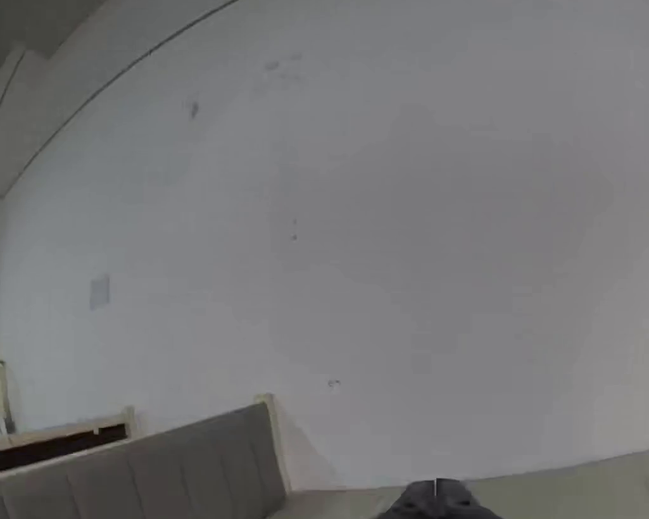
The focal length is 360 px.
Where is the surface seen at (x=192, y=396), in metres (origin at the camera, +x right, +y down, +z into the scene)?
(-0.600, 0.549, 1.448)

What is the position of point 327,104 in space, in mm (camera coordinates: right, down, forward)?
(-18, -650, 1459)

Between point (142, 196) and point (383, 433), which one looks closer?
point (383, 433)

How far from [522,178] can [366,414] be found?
38.13 inches

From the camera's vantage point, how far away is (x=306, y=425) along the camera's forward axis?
121.0 cm

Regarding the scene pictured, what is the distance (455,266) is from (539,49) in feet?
3.262

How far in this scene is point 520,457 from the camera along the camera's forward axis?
2.917ft

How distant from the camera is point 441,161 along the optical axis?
120.7cm

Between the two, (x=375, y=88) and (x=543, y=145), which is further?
(x=375, y=88)

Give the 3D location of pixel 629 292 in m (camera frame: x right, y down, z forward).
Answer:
(0.959, 0.061, 0.859)

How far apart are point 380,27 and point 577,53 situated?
2.814 ft

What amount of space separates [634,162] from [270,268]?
1399 millimetres

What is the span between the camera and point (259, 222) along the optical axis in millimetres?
1453

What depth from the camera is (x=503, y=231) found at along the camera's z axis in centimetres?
107.1

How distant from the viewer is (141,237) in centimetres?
175.8

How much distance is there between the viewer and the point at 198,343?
1.474 m

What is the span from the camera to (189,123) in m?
1.801

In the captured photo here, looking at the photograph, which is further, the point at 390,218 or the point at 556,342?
the point at 390,218

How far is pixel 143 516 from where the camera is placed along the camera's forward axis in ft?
2.053

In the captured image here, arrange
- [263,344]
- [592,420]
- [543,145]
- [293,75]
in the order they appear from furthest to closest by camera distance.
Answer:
[293,75] → [263,344] → [543,145] → [592,420]

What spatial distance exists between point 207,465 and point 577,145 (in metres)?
1.556

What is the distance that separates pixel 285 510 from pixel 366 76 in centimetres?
165.0

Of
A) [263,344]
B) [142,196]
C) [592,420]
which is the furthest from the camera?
[142,196]
